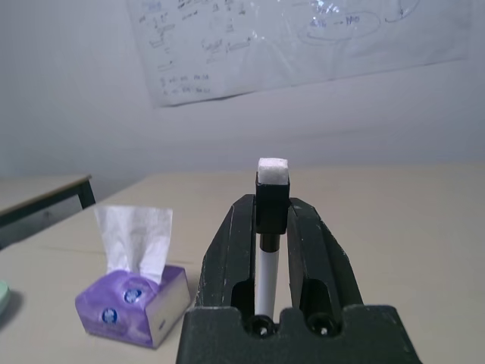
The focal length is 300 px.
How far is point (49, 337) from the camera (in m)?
0.428
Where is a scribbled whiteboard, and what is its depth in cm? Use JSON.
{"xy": [302, 45], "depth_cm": 132.6}
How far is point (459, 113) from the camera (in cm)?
122.7
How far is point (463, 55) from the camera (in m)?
1.169
